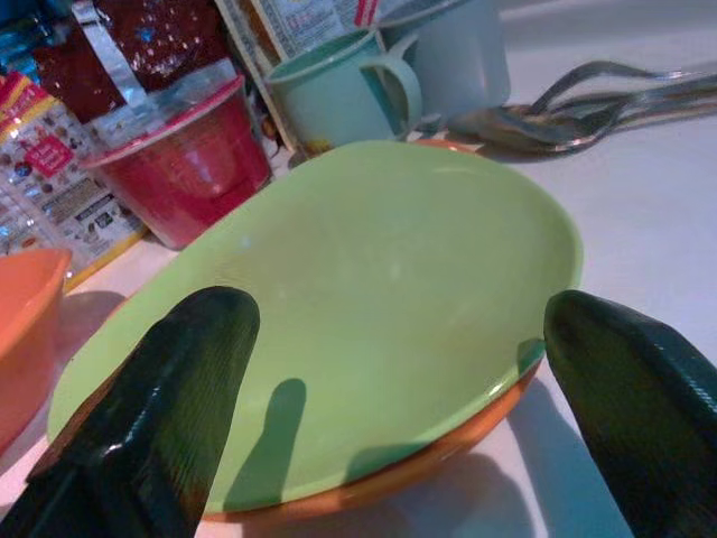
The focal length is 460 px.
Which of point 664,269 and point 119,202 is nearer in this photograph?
point 664,269

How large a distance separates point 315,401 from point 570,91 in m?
0.24

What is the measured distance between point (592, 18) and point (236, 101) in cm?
26.8

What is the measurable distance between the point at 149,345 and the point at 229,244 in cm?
21.5

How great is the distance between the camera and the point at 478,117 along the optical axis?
28.9 cm

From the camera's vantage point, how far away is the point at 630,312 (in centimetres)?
8.0

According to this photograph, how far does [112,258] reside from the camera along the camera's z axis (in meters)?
0.39

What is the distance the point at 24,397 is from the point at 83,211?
0.19m

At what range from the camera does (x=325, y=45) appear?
34.5cm

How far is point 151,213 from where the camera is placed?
32.0 cm

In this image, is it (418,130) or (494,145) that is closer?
(494,145)

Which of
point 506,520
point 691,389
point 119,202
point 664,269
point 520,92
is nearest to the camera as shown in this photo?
point 691,389

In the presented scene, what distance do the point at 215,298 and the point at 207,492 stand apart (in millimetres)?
35

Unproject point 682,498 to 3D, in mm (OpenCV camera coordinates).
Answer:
(44, 31, 62)

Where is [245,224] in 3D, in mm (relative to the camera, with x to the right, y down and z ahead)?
(-72, -28, 288)

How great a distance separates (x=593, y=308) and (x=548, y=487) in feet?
0.21

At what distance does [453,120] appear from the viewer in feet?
1.01

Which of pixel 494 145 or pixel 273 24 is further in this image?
pixel 273 24

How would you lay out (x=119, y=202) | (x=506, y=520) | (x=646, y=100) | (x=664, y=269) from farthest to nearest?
1. (x=119, y=202)
2. (x=646, y=100)
3. (x=664, y=269)
4. (x=506, y=520)

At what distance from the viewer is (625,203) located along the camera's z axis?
197mm

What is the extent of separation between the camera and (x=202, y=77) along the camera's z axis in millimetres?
382

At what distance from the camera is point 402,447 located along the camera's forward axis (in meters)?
0.12

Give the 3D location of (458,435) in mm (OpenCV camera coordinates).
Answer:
(25, 43, 117)
